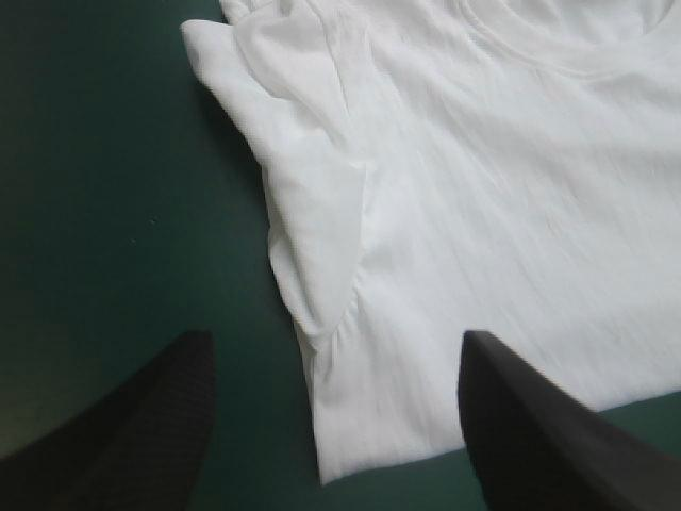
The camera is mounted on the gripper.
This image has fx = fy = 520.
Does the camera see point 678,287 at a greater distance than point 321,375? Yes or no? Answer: Yes
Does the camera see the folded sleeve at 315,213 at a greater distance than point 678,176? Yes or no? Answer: No
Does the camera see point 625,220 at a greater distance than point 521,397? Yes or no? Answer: Yes
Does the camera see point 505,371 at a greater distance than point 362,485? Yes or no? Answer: No
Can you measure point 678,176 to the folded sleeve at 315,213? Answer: Around 23 cm
